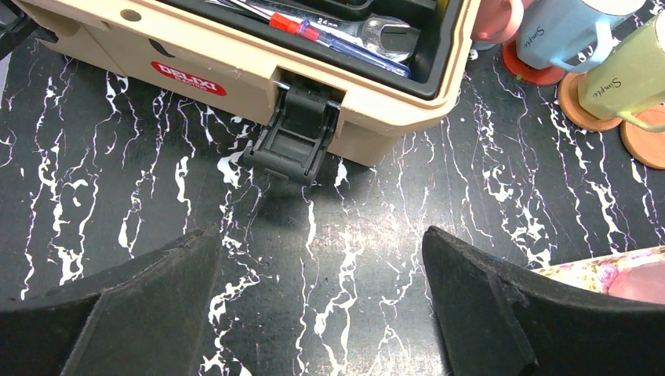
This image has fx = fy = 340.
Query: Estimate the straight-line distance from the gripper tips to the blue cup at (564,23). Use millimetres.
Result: 388 millimetres
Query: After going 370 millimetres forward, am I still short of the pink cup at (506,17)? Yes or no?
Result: no
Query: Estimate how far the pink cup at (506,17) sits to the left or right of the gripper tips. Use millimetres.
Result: 194 millimetres to the right
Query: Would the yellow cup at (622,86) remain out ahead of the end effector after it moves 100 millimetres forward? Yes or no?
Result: yes
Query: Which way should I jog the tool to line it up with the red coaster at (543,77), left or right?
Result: right
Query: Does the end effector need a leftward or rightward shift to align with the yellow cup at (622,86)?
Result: right
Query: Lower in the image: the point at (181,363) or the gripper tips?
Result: the point at (181,363)
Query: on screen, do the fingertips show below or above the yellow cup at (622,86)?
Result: below
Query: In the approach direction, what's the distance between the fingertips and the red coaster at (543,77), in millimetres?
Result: 313 millimetres
